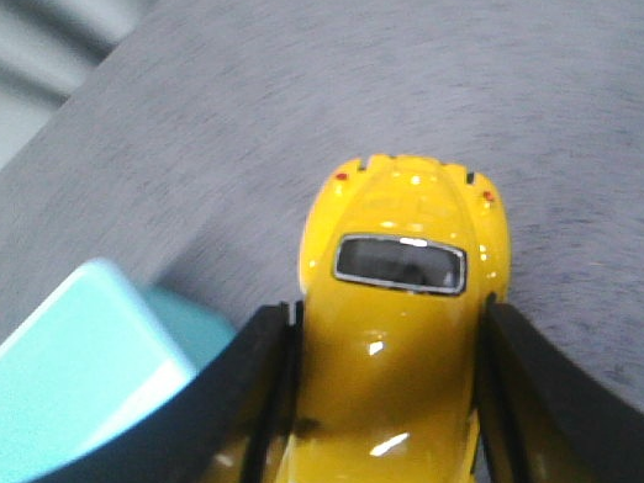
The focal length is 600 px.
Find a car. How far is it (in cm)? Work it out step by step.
Pixel: (404, 258)
Opposite edges: (304, 335), (474, 359)
Size in pixels = √((474 − 304)² + (359 − 335)²) = 172 px
Actual size ≈ 3.3 cm
Depth = focal length × actual size / size in pixels = 600 × 3.3 / 172 = 11.5 cm
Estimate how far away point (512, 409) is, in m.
0.097
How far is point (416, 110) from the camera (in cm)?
36.4
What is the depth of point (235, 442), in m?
0.080
